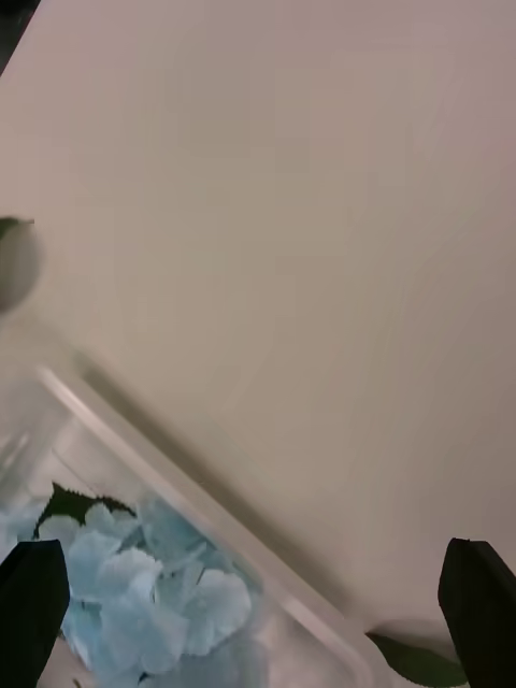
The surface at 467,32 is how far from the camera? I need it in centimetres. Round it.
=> approx. 28 centimetres
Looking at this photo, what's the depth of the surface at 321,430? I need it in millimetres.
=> approx. 319 millimetres
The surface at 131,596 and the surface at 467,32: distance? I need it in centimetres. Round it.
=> approx. 48 centimetres
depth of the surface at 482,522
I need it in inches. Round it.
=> approx. 12 inches
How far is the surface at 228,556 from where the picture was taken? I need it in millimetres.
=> approx. 305 millimetres
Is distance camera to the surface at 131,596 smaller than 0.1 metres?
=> nope
